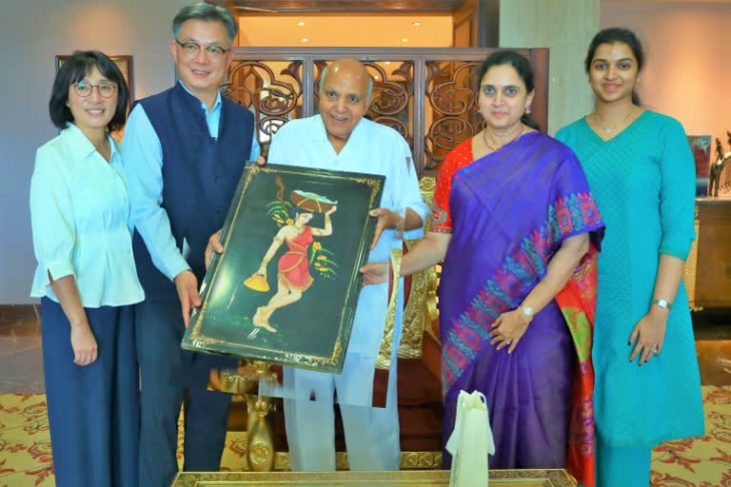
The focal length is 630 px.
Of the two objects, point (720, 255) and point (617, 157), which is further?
point (720, 255)

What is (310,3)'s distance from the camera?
392 centimetres

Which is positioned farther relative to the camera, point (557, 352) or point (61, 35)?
point (61, 35)

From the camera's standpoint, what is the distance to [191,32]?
1.82 m

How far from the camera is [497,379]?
189 centimetres

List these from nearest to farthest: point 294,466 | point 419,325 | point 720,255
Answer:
point 294,466
point 419,325
point 720,255

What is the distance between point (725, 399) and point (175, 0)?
4927 mm

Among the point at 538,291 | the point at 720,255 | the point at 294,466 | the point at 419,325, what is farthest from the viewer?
the point at 720,255

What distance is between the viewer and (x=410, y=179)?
2029 mm

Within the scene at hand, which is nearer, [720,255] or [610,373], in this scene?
[610,373]

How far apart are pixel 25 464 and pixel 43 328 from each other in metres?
1.30

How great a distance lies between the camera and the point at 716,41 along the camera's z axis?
5609mm

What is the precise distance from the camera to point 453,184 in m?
1.91

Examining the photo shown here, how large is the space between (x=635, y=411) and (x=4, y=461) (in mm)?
2634

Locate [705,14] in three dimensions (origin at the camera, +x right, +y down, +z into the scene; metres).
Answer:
(3.01, -2.02, 5.59)

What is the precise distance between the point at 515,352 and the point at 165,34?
175 inches

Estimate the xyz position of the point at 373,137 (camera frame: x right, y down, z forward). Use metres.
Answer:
(0.02, -0.33, 1.94)

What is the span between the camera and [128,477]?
196cm

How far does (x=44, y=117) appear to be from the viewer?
529 centimetres

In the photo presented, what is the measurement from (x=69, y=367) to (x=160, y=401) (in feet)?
0.92

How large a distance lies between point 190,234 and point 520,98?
1.04 meters

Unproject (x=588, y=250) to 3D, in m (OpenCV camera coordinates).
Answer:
(0.67, 0.02, 1.88)

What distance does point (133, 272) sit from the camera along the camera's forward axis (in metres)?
1.88
